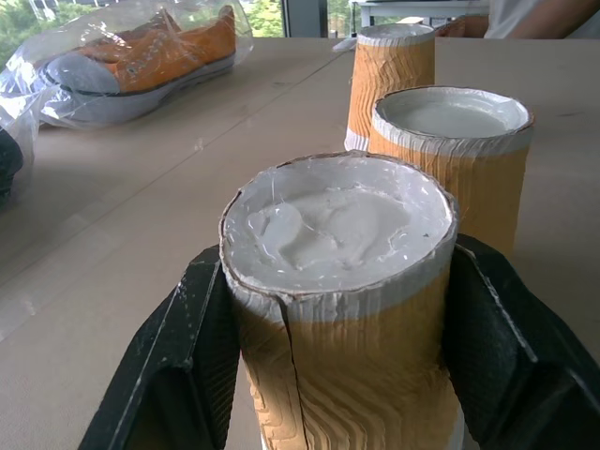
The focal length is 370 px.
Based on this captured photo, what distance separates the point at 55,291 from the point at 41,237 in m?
0.06

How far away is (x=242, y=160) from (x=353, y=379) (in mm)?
241

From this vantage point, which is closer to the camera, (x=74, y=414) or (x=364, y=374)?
(x=364, y=374)

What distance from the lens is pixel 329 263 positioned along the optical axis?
0.226ft

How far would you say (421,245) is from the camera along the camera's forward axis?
2.69 inches

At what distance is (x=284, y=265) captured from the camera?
0.07m

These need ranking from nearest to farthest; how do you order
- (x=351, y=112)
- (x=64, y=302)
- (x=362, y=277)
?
1. (x=362, y=277)
2. (x=64, y=302)
3. (x=351, y=112)

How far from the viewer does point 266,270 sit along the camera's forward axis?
70mm

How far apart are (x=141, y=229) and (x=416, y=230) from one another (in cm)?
19.6

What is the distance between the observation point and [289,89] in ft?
1.40

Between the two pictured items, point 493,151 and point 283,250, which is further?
point 493,151

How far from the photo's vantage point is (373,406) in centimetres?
7.4

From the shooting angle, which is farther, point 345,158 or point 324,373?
point 345,158

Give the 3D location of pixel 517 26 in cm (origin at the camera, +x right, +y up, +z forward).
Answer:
(47.9, 44.3, 80.8)

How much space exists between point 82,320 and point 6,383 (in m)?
0.04

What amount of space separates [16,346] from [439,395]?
0.18m

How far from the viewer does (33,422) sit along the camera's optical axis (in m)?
0.13

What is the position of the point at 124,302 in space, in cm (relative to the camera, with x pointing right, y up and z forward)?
(-8.6, -3.7, 17.9)

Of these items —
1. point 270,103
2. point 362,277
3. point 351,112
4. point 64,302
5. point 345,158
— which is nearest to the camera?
point 362,277

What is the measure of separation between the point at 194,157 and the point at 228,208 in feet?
0.77

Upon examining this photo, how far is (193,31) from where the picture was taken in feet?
1.44

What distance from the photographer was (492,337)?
0.06 meters

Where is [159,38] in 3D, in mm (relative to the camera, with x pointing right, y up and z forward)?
(-158, 209, 408)
